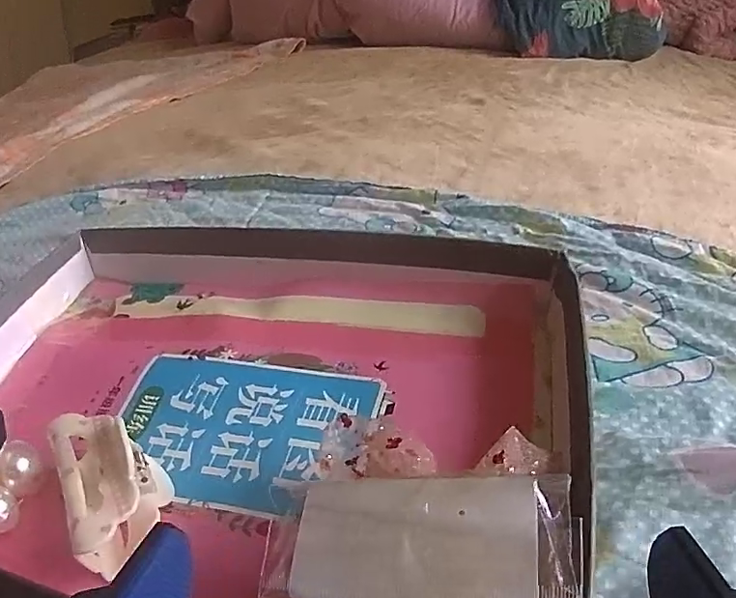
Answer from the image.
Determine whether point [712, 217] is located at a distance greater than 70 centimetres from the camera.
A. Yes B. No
B

